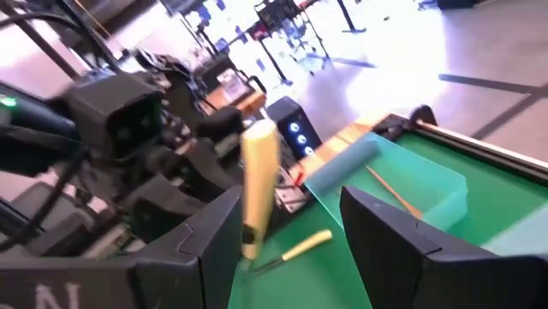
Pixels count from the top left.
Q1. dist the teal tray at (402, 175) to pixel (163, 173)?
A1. 0.491 m

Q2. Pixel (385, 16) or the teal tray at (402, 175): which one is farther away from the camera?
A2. pixel (385, 16)

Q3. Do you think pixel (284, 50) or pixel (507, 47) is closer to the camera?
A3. pixel (507, 47)

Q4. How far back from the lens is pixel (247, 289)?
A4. 0.562 m

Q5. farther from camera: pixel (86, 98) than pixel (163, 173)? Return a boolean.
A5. false

